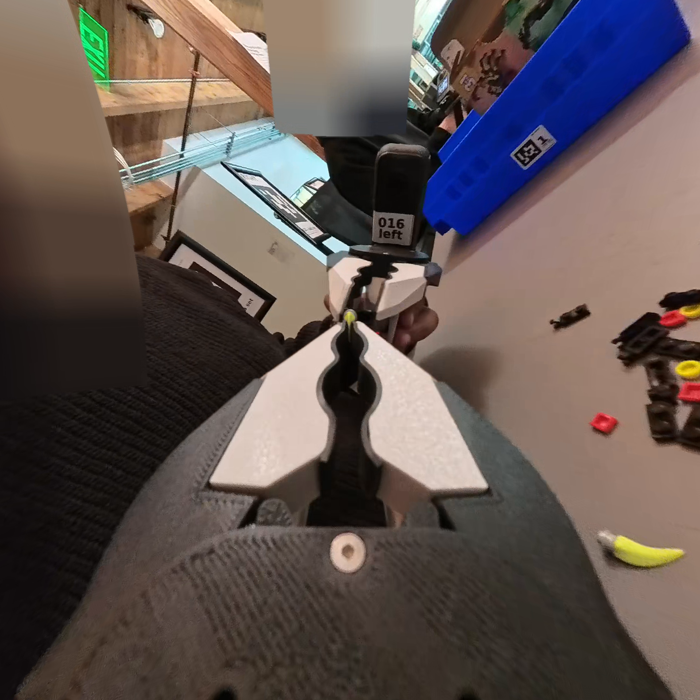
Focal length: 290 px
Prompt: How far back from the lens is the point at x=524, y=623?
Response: About 43 mm

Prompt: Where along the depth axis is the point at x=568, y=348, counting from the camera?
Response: About 185 mm

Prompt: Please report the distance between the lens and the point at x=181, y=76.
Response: About 3389 mm

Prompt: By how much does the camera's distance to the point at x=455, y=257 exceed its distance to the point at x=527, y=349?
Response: About 242 mm

